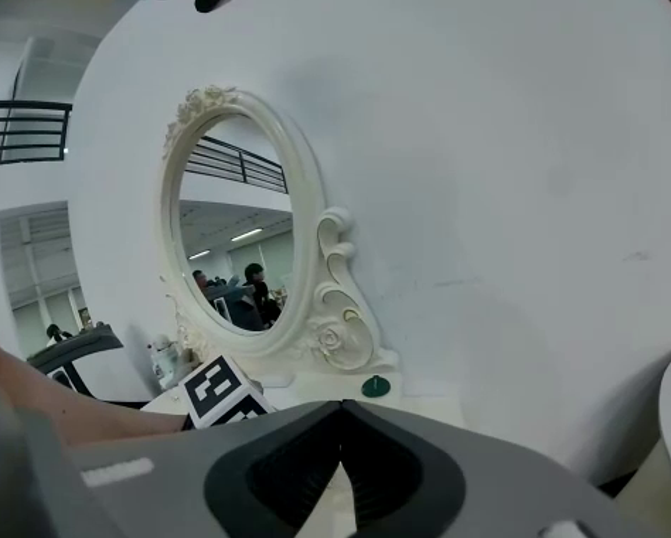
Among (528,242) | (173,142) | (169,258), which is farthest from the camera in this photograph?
(169,258)

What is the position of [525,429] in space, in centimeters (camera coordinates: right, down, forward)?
(46.9, 37.6, 32.3)

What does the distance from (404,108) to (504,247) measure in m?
0.297

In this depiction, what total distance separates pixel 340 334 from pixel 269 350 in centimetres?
19.6

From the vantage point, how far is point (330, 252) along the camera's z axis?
38.4cm

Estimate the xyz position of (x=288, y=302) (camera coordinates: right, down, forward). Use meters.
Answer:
(-0.099, 0.068, 0.436)

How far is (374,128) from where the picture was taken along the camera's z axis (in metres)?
0.351

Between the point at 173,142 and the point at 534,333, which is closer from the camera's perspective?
the point at 534,333

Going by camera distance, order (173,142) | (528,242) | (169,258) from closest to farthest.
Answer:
1. (528,242)
2. (173,142)
3. (169,258)

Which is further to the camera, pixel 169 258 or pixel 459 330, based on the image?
pixel 169 258

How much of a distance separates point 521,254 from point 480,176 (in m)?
0.154

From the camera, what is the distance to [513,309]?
324 millimetres

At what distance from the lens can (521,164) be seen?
0.929 feet

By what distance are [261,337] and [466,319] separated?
455mm

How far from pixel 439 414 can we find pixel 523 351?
0.698 feet

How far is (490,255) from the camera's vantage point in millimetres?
329

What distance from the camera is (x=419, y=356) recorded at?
1.301 feet

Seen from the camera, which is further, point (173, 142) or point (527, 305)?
point (173, 142)

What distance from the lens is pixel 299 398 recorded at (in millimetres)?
375

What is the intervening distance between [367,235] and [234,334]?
0.442 metres

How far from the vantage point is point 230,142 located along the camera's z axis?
47.4 cm

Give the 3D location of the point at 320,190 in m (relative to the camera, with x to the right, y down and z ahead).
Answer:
(-0.027, -0.144, 0.388)

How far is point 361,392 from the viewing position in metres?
0.353
